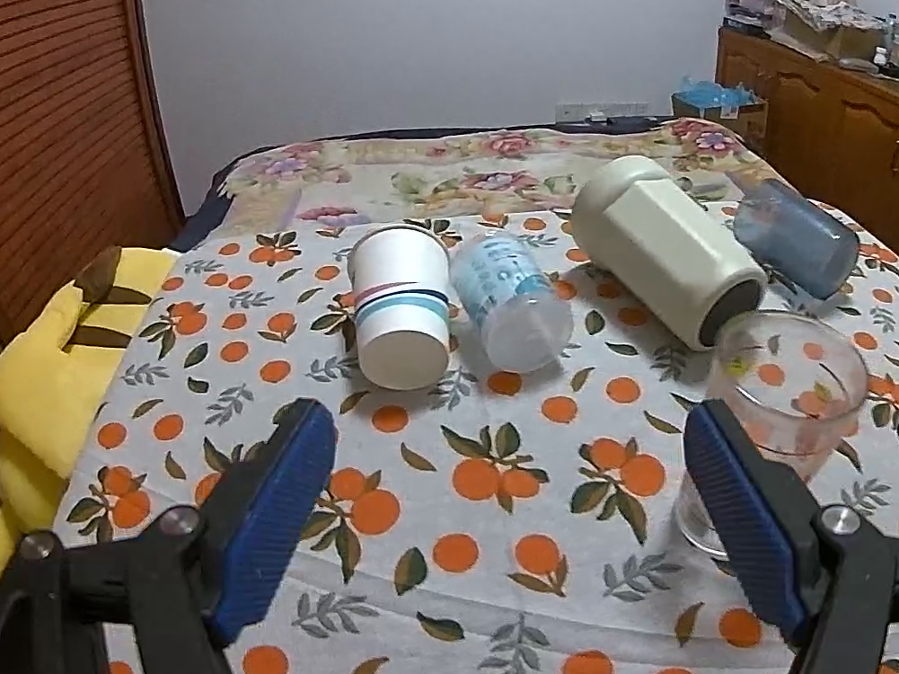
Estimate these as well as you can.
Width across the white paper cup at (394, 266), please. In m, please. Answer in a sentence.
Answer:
The estimated width of the white paper cup at (394, 266) is 0.056 m.
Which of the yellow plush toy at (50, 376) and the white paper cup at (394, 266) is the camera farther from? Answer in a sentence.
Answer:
Given the yellow plush toy at (50, 376) and the white paper cup at (394, 266), the farther one from the lens is the yellow plush toy.
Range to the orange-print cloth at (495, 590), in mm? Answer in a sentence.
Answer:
Measured from the camera, the orange-print cloth at (495, 590) is 211 mm away.
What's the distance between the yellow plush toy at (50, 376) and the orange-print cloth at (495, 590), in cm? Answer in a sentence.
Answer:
The estimated distance from the orange-print cloth at (495, 590) to the yellow plush toy at (50, 376) is 45.9 cm.
